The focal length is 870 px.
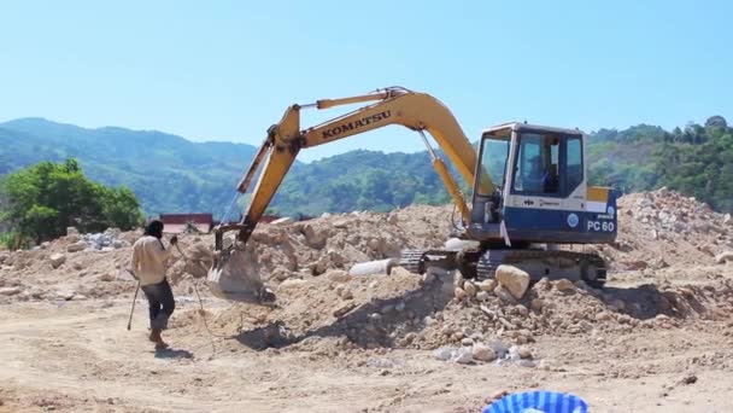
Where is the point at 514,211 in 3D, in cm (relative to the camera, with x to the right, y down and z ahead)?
(196, 7, 1159)

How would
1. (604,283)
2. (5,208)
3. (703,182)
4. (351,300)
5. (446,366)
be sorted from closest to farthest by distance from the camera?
(446,366)
(351,300)
(604,283)
(5,208)
(703,182)

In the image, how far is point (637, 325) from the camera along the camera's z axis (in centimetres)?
1053

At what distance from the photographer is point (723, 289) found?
13656 mm

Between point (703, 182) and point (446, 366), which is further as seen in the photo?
point (703, 182)

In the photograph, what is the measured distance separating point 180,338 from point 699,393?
6.10m

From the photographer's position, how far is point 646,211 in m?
26.8

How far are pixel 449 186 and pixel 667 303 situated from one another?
11.0 ft

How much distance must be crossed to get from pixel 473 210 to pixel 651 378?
181 inches

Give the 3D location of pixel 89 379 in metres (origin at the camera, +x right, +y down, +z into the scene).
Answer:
(-2.62, 1.64, 8.25)

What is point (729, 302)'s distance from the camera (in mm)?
13180

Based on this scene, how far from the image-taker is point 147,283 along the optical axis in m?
9.89

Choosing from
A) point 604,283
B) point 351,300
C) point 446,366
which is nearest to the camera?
point 446,366

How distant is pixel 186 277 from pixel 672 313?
9.12 m

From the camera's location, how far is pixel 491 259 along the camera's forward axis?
1145cm

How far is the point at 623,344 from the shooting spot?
9719 mm

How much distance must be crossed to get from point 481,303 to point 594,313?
1437mm

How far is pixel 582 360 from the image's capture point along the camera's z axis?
9047 mm

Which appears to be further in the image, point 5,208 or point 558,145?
point 5,208

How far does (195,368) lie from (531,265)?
4999 mm

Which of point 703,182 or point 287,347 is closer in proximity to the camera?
point 287,347

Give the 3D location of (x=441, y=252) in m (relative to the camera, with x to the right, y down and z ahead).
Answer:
(1.09, 0.67, 12.65)

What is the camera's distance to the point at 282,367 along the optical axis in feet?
29.0
